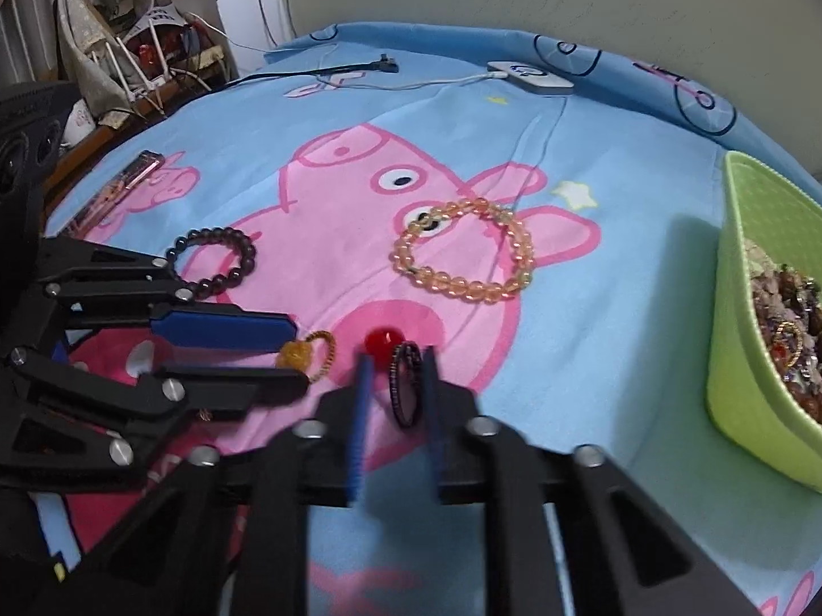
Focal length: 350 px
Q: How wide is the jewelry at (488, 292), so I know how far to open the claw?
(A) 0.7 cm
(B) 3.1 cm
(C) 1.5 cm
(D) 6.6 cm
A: D
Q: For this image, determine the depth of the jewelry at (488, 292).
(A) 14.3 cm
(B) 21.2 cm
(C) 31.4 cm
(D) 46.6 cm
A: A
